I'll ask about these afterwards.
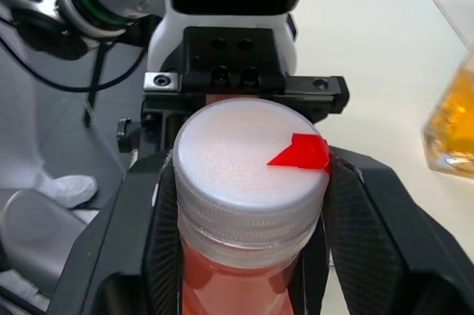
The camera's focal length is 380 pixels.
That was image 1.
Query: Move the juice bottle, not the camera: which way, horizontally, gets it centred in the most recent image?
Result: Left.
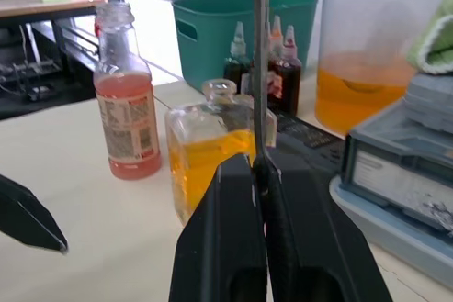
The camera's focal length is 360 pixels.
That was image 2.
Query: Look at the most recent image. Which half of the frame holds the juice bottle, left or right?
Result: Left.
